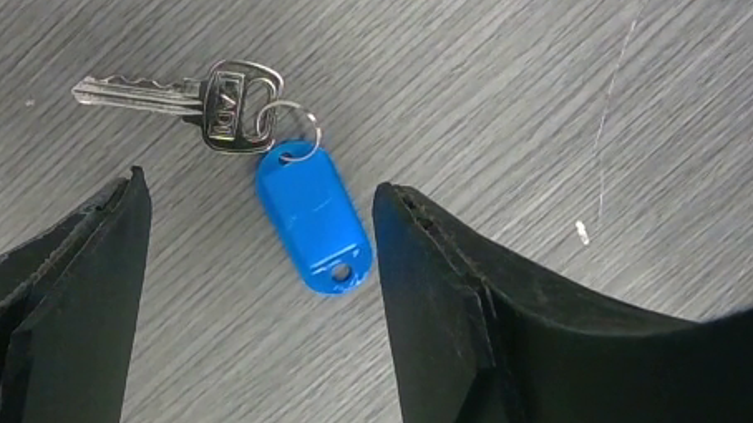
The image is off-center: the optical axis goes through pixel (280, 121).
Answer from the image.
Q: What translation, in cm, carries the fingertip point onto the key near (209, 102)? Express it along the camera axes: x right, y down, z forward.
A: -1.5, -2.3, 2.1
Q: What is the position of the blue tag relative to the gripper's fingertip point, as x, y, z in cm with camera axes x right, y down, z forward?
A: 1.0, 0.3, 2.7
